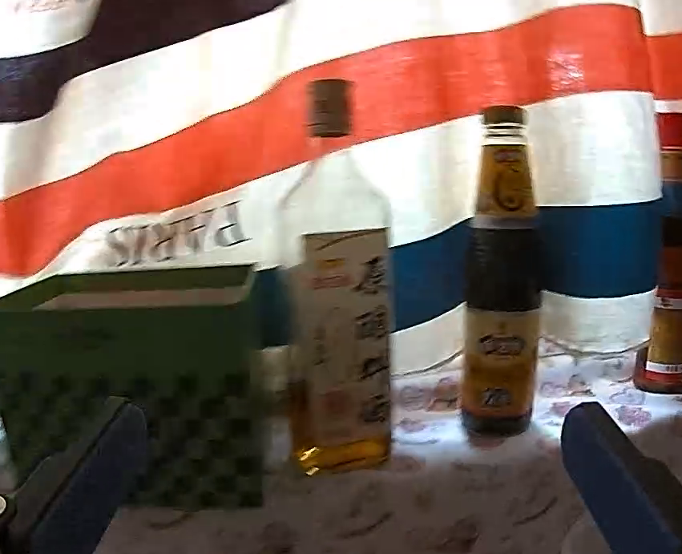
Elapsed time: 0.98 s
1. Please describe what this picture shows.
The picture shows a green box with a checkered pattern and several bottles on a floral-patterned cloth, in front of a striped fabric backdrop, with two dark gripper fingers at the lower edges.
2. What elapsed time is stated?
The stated elapsed time is 0.98 s.
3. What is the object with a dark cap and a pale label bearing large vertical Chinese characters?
It is a clear bottle containing a small amount of amber liquid.
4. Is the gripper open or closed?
The gripper is open.
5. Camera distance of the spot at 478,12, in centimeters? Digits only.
32.6
